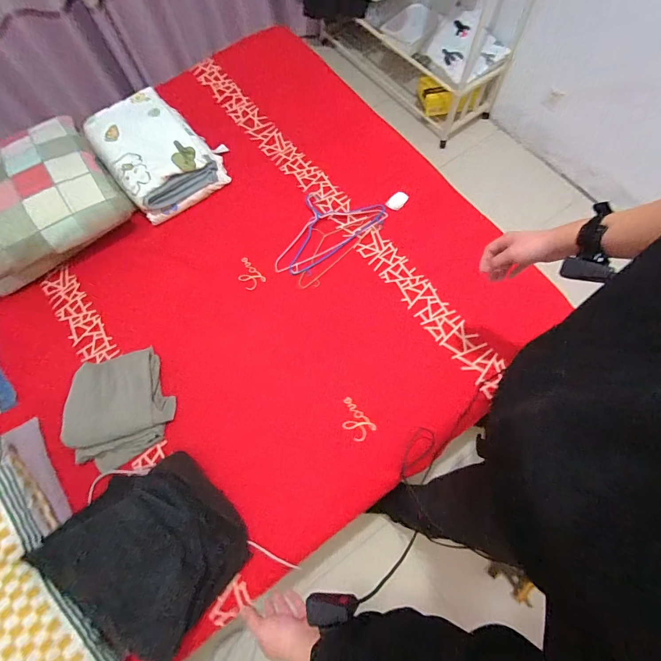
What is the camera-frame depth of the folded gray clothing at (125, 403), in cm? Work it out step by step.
Edge pixels: (118, 356), (118, 469)
True span parallel to the image plane ~ 33.9 cm
Span in the image = 469 - 356 = 113 px
Focal length ~ 340 px
Depth = focal length * true span / span in the image = 340 * 33.9 / 113 = 102.0 cm
